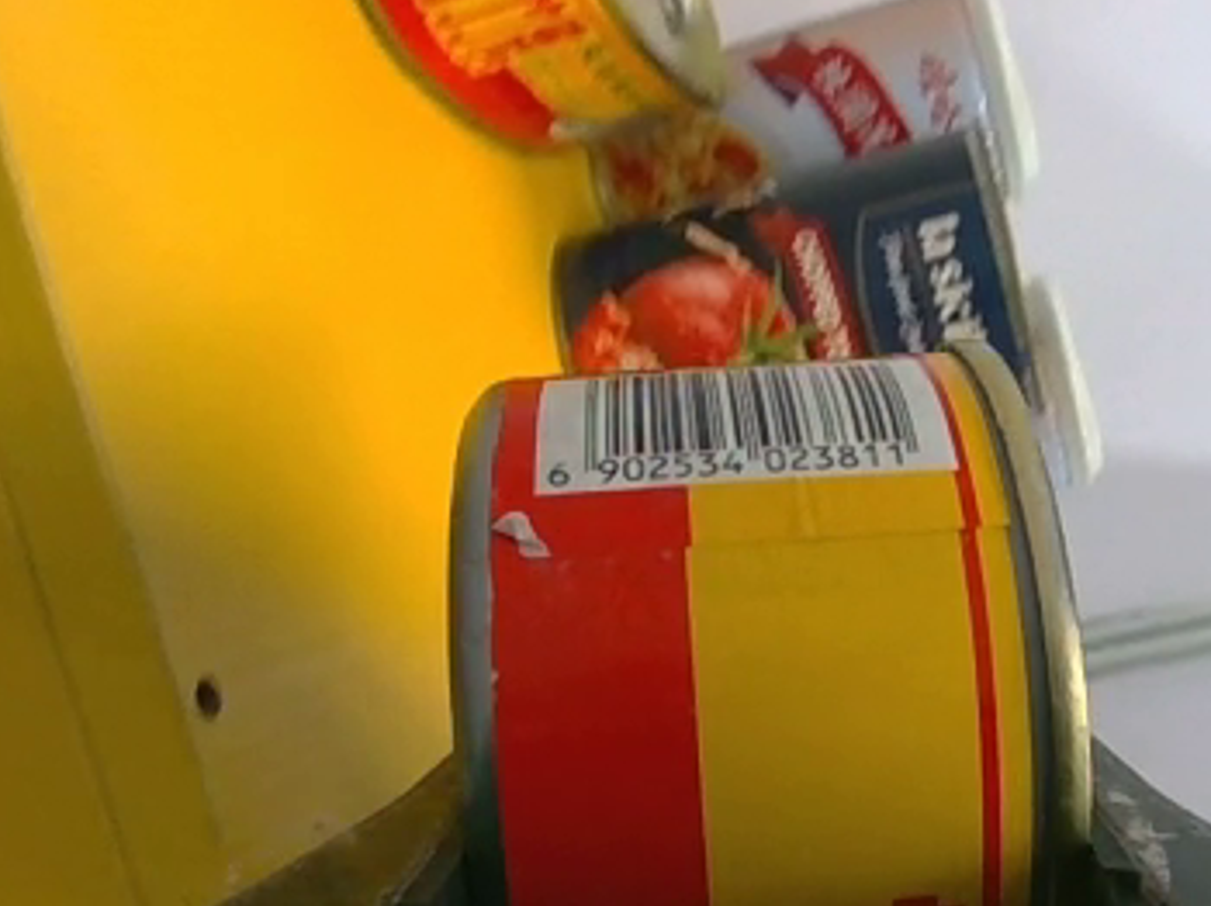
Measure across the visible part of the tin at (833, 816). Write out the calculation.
Real span ≈ 4.6 cm
Edge pixels: (470, 847), (1083, 795)
Span in the image = √((1083 − 470)² + (847 − 795)²) = 615 px
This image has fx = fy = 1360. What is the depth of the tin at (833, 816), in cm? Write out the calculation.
Depth = focal length × real span / span in the image = 1360 × 4.6 / 615 = 10.2 cm
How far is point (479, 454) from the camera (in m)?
0.11
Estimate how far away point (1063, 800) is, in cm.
10.3
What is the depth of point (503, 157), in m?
0.31
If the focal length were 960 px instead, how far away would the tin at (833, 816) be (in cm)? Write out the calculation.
Depth = focal length × real span / span in the image = 960 × 4.6 / 615 = 7.2 cm
